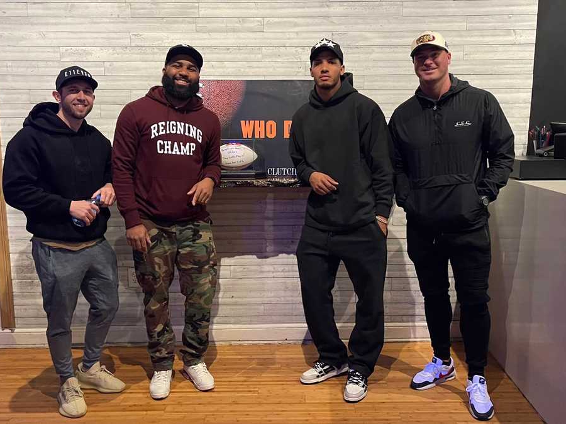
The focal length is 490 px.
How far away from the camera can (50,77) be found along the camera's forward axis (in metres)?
3.02

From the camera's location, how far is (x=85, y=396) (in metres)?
2.64

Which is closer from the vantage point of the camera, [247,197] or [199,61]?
[199,61]

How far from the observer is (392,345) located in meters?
3.25

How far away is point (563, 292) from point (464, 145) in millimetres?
796

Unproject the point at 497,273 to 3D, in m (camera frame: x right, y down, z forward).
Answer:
(1.26, 0.36, 2.87)

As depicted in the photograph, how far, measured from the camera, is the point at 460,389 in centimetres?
266

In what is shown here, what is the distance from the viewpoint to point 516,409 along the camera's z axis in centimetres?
246

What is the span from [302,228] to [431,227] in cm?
84

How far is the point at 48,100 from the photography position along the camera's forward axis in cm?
305

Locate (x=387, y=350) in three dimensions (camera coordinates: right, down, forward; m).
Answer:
(0.67, 0.90, 3.16)

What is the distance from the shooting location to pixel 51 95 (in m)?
3.05

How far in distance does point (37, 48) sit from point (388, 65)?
7.10 ft

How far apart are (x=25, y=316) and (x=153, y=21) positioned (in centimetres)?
208

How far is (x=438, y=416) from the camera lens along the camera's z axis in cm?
242

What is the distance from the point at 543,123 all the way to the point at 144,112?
241 cm

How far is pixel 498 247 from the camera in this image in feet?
9.42

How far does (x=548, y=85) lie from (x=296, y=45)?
158 cm

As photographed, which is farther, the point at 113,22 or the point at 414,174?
the point at 113,22

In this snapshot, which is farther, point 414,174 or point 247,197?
point 247,197

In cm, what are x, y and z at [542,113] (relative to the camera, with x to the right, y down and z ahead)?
(162, -62, 307)
